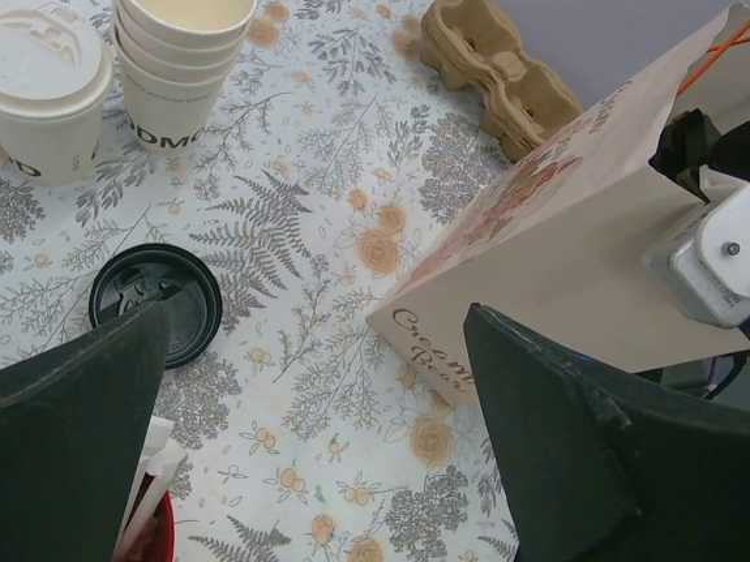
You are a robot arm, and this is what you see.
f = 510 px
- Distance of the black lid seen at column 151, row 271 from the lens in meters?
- About 0.382 metres.
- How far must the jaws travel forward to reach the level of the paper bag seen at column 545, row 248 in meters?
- About 0.104 metres.
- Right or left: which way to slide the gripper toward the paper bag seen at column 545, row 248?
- Right.
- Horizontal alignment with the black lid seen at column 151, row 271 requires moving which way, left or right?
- Left.
